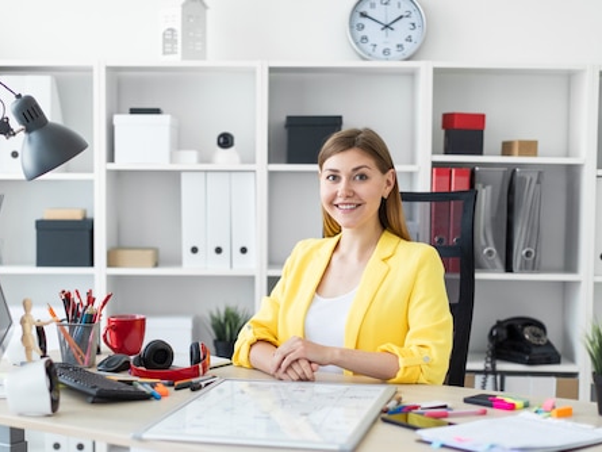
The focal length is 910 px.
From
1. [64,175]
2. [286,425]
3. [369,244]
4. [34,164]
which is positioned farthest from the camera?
[64,175]

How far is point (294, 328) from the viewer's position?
2396mm

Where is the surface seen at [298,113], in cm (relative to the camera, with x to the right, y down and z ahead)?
(-1, -48, 386)

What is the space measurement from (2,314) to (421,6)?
239 cm

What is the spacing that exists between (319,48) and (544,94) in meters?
0.96

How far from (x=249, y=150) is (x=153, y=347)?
1.84 m

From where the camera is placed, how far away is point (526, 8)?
3.85m

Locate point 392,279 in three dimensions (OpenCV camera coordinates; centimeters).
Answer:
(23, 14, 233)

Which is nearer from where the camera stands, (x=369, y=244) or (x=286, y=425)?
(x=286, y=425)

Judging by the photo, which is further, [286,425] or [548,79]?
[548,79]

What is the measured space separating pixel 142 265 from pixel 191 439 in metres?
2.12

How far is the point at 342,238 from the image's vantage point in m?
2.50

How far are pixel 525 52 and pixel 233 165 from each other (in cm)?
133

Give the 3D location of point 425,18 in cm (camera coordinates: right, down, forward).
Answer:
(51, -86, 377)

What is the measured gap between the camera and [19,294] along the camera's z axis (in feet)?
12.8

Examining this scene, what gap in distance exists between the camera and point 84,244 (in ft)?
11.8

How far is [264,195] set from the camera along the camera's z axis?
3.58 metres

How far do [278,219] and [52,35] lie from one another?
124 cm

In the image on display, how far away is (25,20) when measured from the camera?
12.5 ft

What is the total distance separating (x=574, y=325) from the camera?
373cm

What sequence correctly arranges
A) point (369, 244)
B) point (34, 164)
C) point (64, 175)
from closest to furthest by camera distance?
point (34, 164)
point (369, 244)
point (64, 175)

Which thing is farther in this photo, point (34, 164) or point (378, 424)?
point (34, 164)

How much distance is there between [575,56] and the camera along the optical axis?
152 inches
